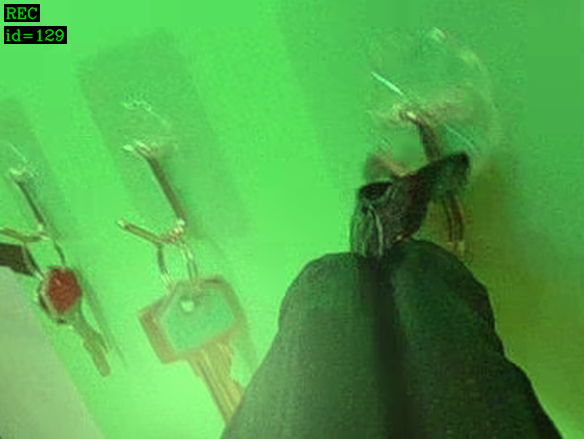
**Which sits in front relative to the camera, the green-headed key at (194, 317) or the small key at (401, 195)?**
the small key

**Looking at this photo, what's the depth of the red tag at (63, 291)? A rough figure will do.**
25cm

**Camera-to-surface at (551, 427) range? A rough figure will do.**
7cm

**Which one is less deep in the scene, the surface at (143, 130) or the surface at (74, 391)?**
the surface at (143, 130)

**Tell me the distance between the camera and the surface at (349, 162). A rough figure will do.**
12cm

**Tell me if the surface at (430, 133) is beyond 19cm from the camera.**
no

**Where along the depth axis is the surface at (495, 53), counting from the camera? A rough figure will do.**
9cm

